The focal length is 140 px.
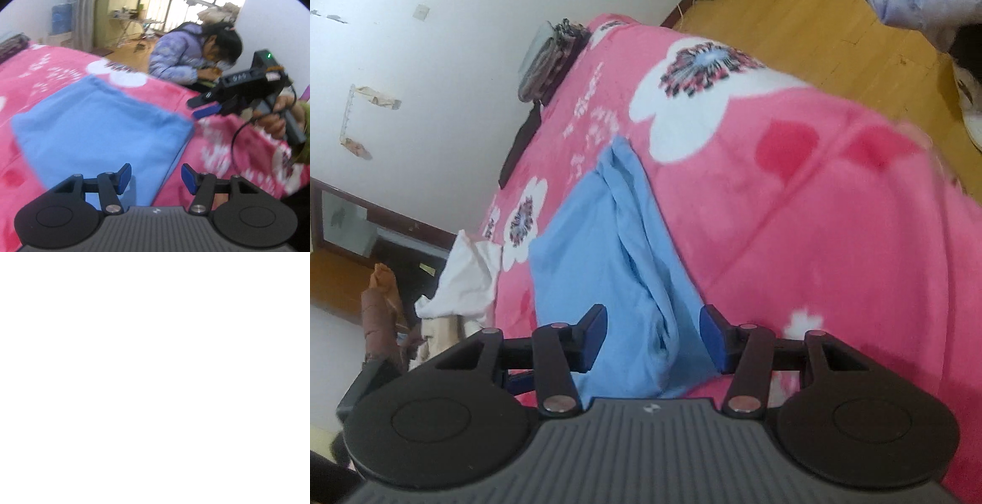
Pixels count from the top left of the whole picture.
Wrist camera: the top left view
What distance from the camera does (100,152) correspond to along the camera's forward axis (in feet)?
0.667

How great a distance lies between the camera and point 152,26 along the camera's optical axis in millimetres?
2498

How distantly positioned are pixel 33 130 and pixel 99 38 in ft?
6.620

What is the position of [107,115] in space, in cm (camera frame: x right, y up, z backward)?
(-8.6, 3.4, -25.0)

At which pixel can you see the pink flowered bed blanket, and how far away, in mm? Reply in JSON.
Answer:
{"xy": [48, 78], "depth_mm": 302}

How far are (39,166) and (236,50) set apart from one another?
2.992ft

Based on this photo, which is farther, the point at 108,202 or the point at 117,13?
the point at 117,13

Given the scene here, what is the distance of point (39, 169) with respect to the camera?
16.1 cm

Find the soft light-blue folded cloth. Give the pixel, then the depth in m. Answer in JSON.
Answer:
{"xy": [100, 124], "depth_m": 0.234}

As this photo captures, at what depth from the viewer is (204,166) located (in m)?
0.224

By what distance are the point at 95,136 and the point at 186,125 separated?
0.534 feet

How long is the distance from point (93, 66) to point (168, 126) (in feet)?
0.938

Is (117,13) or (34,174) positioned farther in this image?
(117,13)

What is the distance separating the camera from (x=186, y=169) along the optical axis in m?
0.126

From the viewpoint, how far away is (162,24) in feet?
7.949

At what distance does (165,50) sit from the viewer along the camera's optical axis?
68.7cm

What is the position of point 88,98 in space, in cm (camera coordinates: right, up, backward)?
(-13.5, 7.0, -26.3)

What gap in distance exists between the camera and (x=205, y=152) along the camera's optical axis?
0.242 m

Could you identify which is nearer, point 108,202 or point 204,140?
point 108,202
